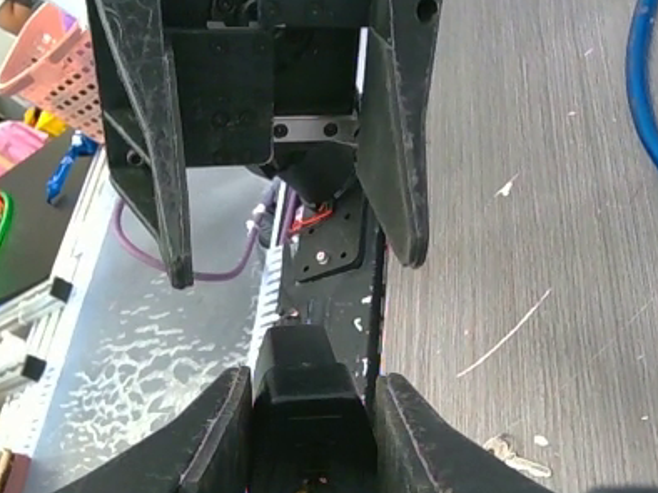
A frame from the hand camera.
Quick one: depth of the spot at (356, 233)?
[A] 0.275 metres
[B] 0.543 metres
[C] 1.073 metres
[B] 0.543 metres
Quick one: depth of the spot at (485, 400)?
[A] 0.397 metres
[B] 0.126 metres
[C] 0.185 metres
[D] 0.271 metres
[A] 0.397 metres
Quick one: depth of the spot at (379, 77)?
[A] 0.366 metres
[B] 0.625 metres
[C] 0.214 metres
[C] 0.214 metres
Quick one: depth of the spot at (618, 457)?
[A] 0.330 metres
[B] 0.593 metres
[A] 0.330 metres
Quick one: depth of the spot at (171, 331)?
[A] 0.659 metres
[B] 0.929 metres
[A] 0.659 metres
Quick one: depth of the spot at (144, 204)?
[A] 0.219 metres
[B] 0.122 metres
[A] 0.219 metres
